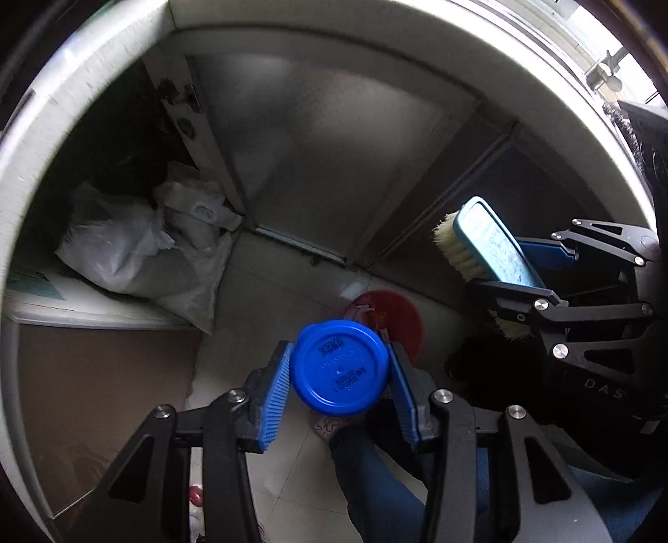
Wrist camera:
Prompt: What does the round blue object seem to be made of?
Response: It seems to be made of plastic.

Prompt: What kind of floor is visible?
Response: A pale tiled floor

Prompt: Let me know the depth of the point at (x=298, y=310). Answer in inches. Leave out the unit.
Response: 32.4

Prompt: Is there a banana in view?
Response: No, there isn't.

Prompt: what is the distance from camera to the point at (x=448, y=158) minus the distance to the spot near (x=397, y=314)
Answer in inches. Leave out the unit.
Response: -16.7

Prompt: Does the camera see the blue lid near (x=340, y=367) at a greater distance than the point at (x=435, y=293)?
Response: No

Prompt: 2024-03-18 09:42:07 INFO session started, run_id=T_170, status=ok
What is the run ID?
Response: T_170

